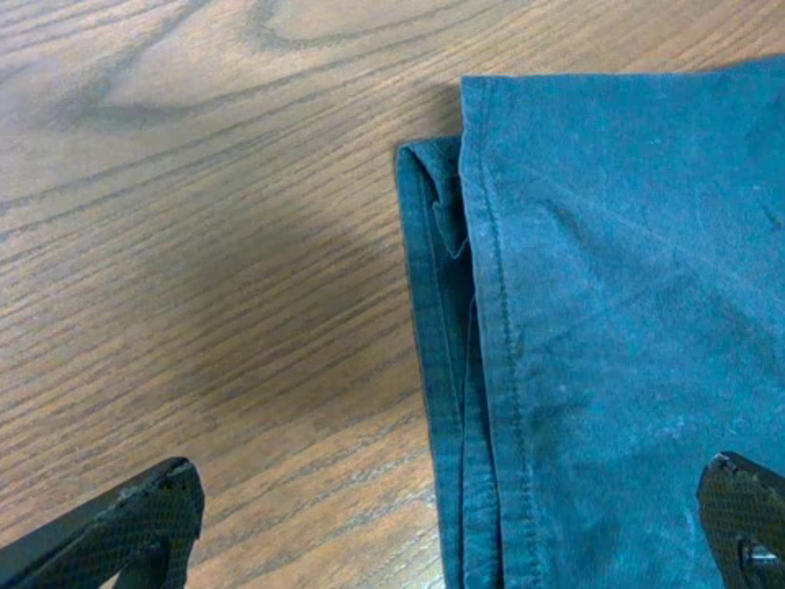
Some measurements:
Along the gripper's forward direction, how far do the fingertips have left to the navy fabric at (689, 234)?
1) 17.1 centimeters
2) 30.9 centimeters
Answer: 1) 17.1 centimeters
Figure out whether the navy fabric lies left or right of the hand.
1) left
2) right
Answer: 2) right
